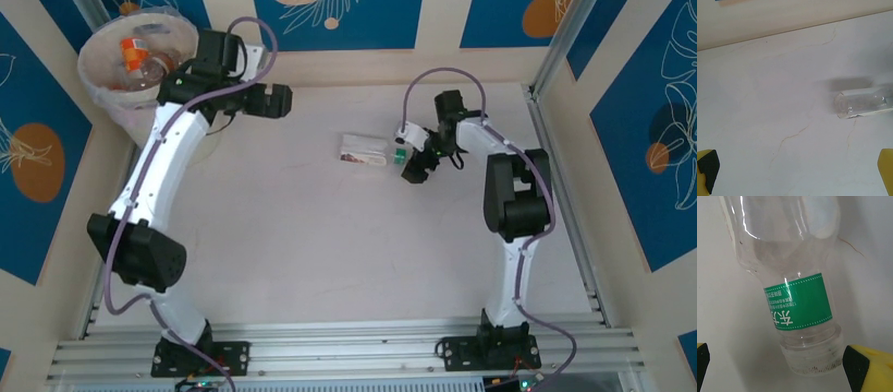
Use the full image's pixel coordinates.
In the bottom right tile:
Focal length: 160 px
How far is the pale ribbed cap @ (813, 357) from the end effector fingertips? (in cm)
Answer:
Approx. 2.1 centimetres
